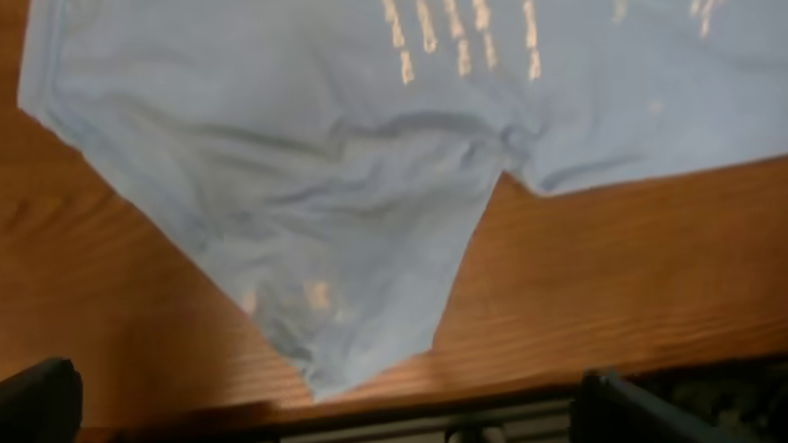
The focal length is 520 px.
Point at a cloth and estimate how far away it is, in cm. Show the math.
Pixel: (301, 69)
Edges: (85, 156), (774, 156)
Size in the image = 774 - 85 = 689 px
Actual size: about 50.0 cm
Depth = focal length * actual size / size in the image = 520 * 50.0 / 689 = 37.7 cm
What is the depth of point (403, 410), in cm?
41.4
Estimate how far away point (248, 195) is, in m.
0.37
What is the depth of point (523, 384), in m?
0.42
